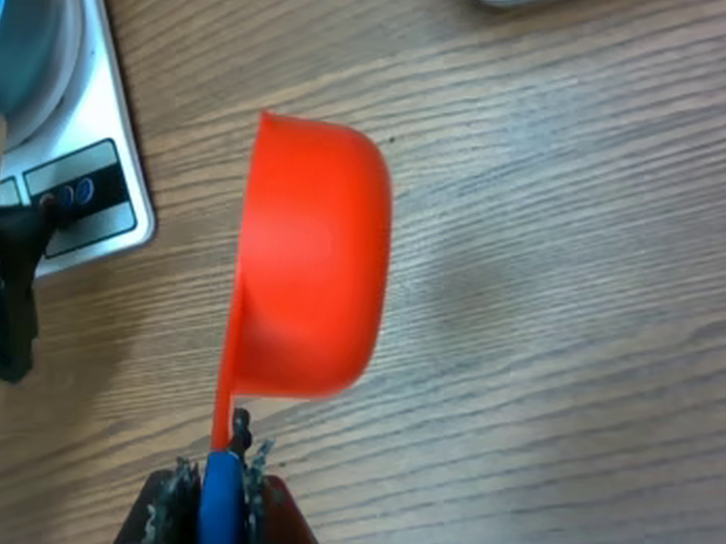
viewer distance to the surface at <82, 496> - 391 millimeters
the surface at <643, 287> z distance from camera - 333 millimeters
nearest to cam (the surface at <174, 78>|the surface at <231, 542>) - The surface at <231, 542>
